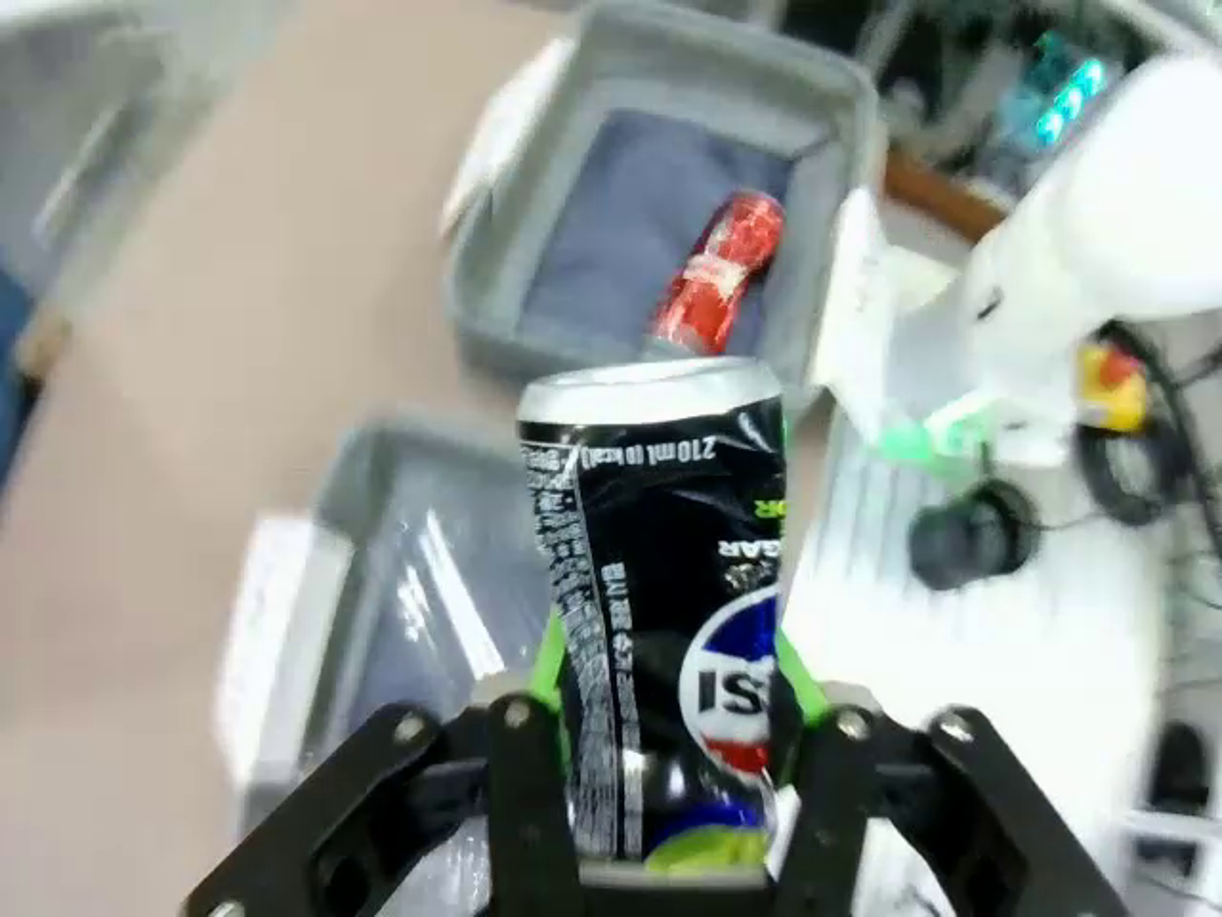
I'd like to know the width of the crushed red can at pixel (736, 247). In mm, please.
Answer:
44 millimetres.
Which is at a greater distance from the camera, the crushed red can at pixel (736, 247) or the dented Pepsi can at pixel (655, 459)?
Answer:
The crushed red can.
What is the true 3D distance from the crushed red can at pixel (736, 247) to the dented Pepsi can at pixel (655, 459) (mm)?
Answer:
376 millimetres.
